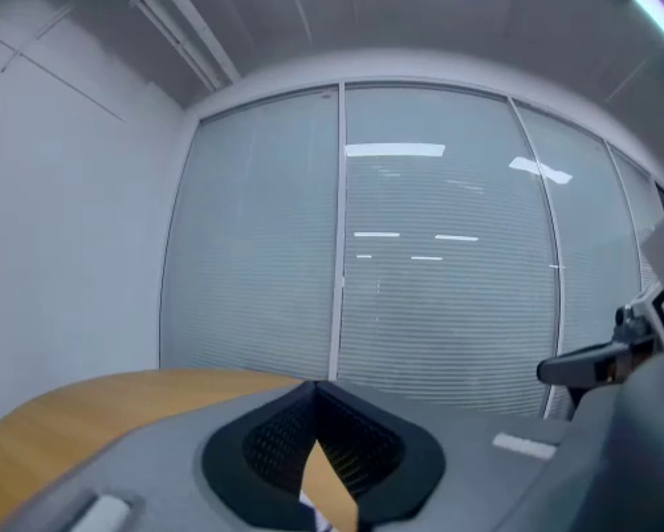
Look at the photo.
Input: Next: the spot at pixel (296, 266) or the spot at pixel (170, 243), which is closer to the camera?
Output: The spot at pixel (296, 266).
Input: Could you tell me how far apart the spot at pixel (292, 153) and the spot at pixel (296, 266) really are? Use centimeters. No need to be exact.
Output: About 65 centimeters.
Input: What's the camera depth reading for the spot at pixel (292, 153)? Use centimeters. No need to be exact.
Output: About 104 centimeters.
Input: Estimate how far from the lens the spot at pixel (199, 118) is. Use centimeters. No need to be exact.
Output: About 127 centimeters.
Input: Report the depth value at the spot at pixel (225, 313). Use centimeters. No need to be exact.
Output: About 91 centimeters.
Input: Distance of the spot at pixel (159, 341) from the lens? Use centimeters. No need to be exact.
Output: About 94 centimeters.
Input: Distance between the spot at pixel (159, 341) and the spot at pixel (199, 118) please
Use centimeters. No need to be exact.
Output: About 175 centimeters.
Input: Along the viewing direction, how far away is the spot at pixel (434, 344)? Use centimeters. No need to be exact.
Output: About 74 centimeters.
